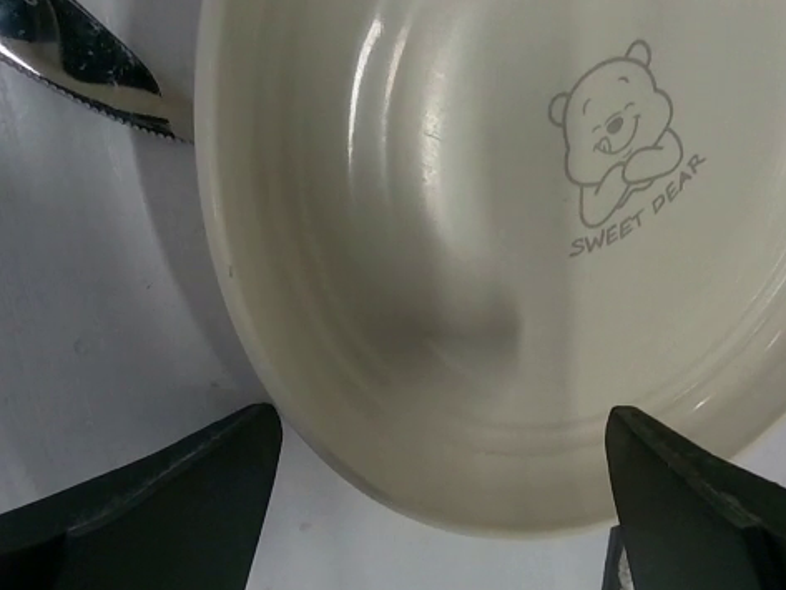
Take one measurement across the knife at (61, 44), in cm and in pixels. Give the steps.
True size: about 1.3 cm
Endpoints: (39, 79), (85, 10)
Size in pixels = sqrt((85 - 39)^2 + (79 - 10)^2) = 83 px
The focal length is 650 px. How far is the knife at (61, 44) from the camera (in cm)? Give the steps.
Distance from the camera = focal length * true size / size in pixels = 650 * 1.3 / 83 = 10.2 cm
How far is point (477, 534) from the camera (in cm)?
16.3
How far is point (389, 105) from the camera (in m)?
0.132
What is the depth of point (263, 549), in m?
0.163
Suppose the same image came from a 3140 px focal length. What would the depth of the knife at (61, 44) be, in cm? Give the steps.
Distance from the camera = focal length * true size / size in pixels = 3140 * 1.3 / 83 = 49.2 cm
